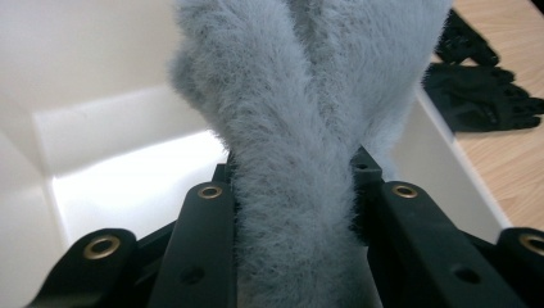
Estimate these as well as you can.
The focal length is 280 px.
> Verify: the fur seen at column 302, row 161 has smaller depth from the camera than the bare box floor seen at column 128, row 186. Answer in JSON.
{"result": true}
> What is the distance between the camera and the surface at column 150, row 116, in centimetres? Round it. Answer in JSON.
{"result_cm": 24}
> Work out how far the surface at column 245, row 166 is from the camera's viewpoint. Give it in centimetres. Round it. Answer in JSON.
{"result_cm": 8}
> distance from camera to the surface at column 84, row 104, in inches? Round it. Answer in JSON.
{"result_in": 9}
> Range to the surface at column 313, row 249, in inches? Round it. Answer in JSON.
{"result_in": 3}
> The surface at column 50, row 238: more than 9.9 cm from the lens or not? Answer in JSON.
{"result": true}
